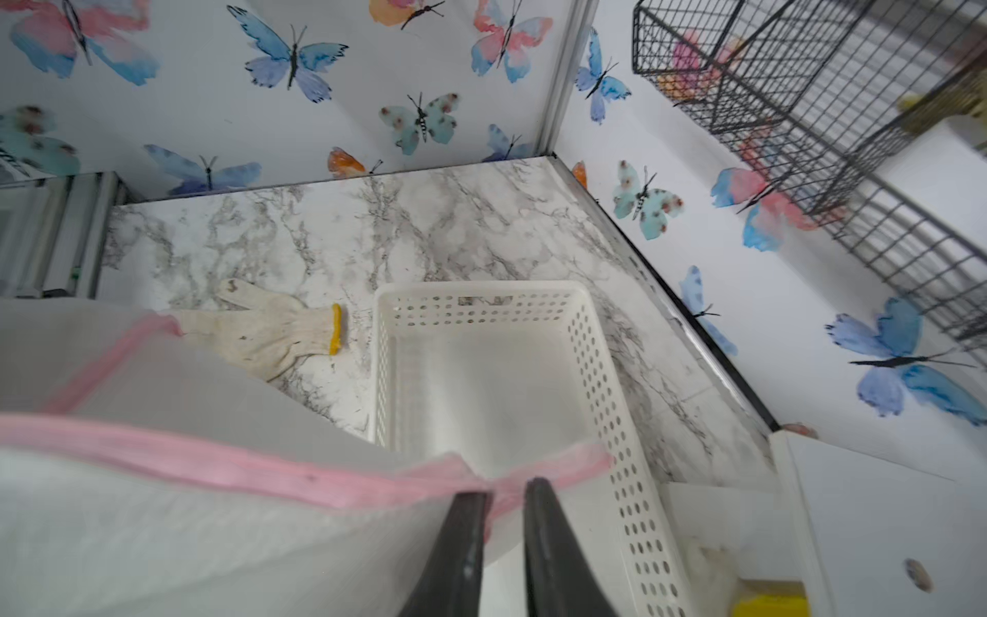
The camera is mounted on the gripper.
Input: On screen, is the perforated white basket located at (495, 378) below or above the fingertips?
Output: above
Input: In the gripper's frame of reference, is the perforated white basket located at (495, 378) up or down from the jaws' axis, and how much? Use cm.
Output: down: 17.3 cm
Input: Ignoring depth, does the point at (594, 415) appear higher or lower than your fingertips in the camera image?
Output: higher
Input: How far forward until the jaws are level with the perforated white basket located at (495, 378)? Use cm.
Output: approximately 27.8 cm
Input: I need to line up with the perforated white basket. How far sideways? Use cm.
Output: left: 0.4 cm
